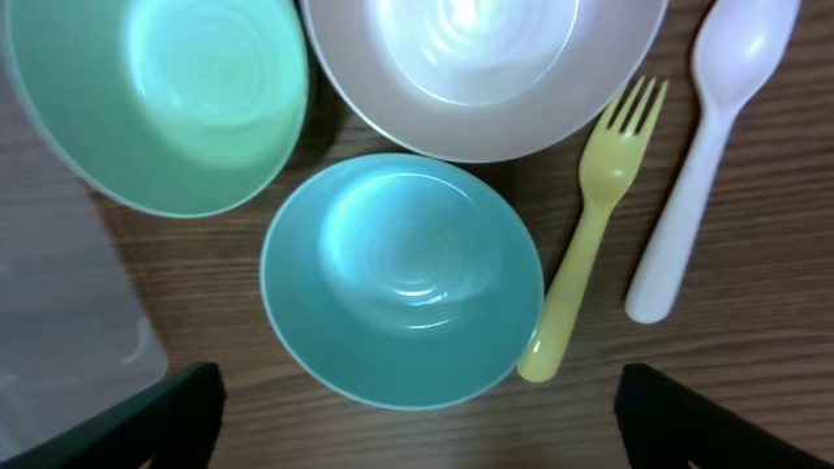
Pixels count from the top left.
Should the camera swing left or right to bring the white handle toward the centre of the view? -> right
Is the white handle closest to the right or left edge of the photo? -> right
